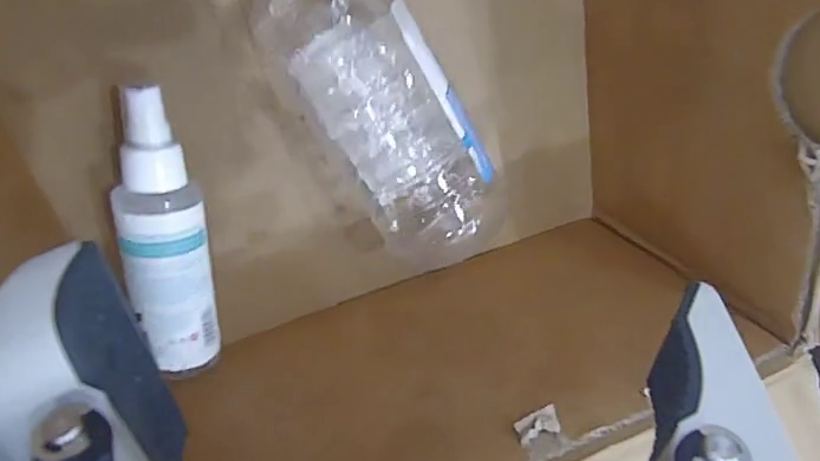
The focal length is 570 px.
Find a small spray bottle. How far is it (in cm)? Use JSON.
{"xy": [164, 220], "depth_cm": 24.8}
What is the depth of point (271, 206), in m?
0.300
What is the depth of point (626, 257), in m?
0.308
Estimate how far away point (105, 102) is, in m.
0.251
